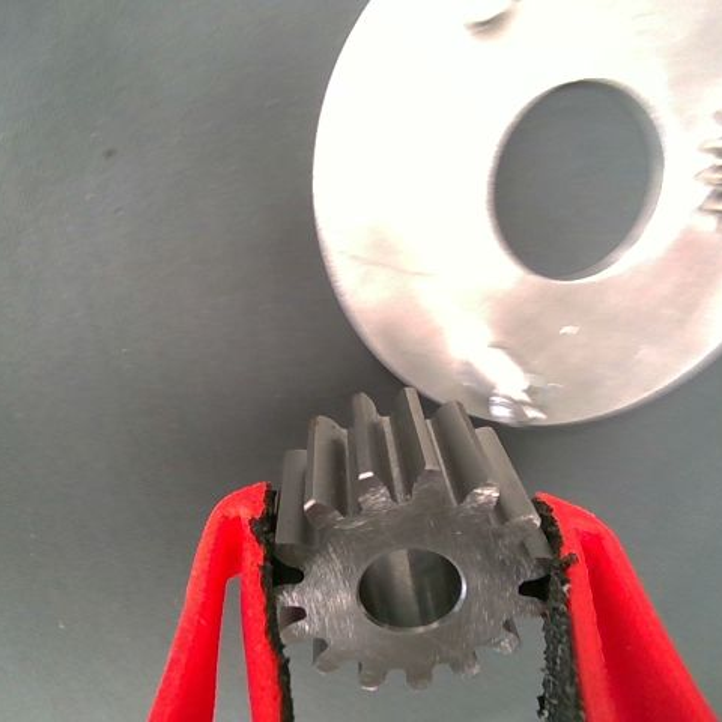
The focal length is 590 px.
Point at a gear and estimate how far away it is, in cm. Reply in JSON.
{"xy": [409, 522], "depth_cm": 8.1}
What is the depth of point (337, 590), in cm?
8.5
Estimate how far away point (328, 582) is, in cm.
8.4
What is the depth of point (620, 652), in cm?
7.0
